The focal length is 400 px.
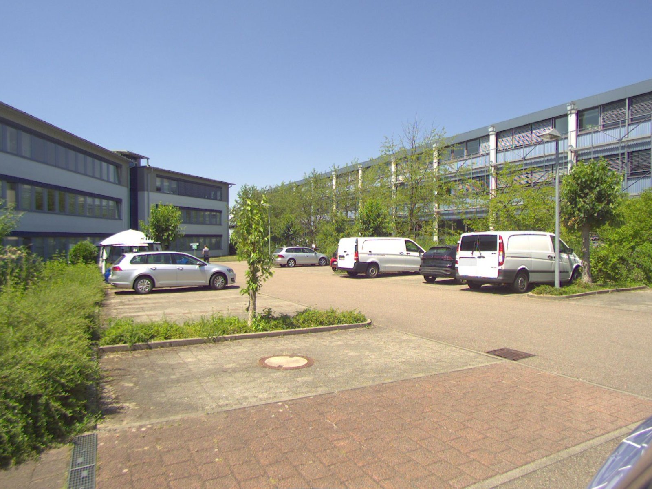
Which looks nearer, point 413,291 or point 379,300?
point 379,300

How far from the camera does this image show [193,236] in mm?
49787

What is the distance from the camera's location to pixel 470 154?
34437 mm

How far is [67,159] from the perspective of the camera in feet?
96.4

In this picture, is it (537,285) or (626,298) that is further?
(537,285)

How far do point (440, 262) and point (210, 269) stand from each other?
8.68m

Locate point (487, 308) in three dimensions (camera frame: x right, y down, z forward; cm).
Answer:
(381, 146, 974)

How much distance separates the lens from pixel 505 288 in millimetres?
13608

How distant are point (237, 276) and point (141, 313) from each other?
37.3 ft

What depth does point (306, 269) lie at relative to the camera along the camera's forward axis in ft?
83.5

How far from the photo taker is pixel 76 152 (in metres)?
30.7

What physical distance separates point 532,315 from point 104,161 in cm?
3681

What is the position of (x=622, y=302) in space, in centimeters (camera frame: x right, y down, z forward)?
(728, 136, 1026)

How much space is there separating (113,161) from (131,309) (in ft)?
103

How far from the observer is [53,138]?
2757cm

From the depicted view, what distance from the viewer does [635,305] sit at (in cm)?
972

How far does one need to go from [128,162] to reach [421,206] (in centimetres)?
2857

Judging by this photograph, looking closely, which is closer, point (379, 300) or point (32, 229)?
point (379, 300)

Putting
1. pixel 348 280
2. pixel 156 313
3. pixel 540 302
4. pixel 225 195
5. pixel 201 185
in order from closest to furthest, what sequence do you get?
pixel 156 313
pixel 540 302
pixel 348 280
pixel 201 185
pixel 225 195

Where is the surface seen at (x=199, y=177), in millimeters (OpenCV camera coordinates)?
(-16057, -8165, 50525)

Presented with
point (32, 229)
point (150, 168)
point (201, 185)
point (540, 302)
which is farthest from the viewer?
point (201, 185)

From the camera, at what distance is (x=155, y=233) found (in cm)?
1645

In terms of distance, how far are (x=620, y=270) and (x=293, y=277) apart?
12776mm
